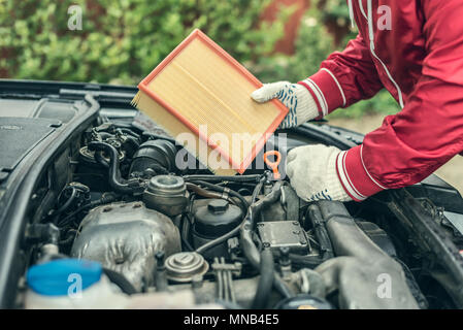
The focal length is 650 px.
Q1. How wide must the gripper open to fit around the pleated air filter element? Use cm. Answer in JSON.
A1. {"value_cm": 21}

Q2. Width across the white glove at x=290, y=100, please. Use cm. Answer in JSON.
A2. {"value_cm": 11}

Q3. Estimate how far from the lens the rubber hose at x=264, y=279 is. Use cm. Answer in JSON.
A3. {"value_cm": 108}

Q4. longest dimension the blue reservoir cap
Use cm. Answer in JSON.
A4. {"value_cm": 11}

